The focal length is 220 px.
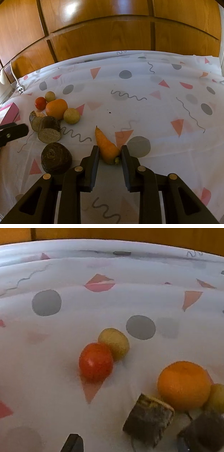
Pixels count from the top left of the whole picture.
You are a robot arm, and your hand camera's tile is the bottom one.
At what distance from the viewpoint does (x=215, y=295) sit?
0.826 ft

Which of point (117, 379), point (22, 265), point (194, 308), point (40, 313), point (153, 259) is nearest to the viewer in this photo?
point (117, 379)

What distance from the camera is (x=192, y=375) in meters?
0.151

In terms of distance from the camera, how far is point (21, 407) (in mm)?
147

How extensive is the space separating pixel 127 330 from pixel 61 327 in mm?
65

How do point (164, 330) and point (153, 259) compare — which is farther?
point (153, 259)

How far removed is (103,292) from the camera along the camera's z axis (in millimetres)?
226

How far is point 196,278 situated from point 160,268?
0.058m

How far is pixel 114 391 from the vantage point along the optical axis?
168mm

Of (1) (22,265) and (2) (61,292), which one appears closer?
(2) (61,292)

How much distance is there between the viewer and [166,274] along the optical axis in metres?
0.309

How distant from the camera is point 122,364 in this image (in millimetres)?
189

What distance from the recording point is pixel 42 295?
8.51 inches

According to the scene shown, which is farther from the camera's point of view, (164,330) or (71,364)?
(164,330)

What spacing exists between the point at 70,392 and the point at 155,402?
0.218 feet

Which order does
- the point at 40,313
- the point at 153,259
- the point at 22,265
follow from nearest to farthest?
1. the point at 40,313
2. the point at 22,265
3. the point at 153,259

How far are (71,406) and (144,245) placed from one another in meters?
0.289

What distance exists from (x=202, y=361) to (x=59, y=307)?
15.2 centimetres

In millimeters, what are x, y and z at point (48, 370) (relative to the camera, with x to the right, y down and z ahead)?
(-52, 23, 173)

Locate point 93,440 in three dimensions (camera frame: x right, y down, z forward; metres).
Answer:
(-0.013, 0.067, 0.136)

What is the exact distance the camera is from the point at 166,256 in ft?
1.144

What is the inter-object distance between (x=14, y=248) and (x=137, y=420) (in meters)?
0.299

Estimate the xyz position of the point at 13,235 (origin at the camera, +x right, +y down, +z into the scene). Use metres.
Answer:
(-0.158, -0.175, 0.306)
